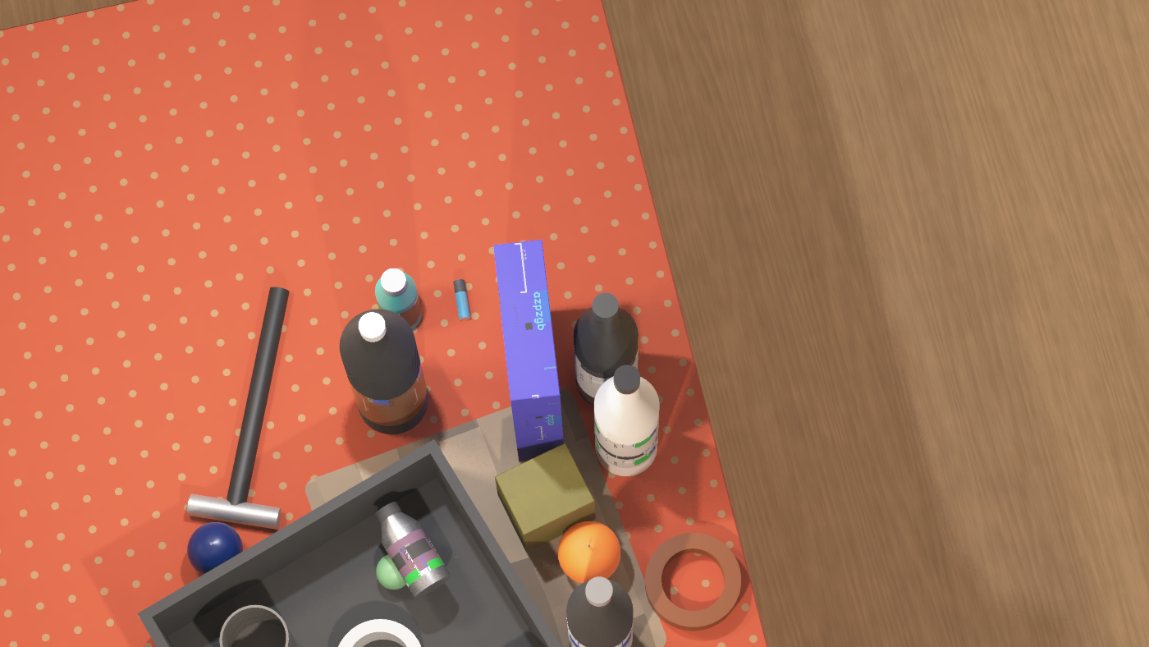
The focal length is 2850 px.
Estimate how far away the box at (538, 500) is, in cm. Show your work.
Real size ≈ 9.8 cm
Edges: (508, 515), (583, 479)
Apparent size = √((583 − 508)² + (515 − 479)²) = 83 px
Distance from the camera = focal length × real size ÷ apparent size = 2850 × 9.8 ÷ 83 = 336.5 cm
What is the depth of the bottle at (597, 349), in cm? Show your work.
Real size ≈ 7.5 cm
Edges: (574, 349), (638, 349)
Apparent size = 638 − 574 = 64 px
Distance from the camera = focal length × real size ÷ apparent size = 2850 × 7.5 ÷ 64 = 334.0 cm
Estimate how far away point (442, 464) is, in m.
3.354
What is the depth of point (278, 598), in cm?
342.8
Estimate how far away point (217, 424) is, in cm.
349.7
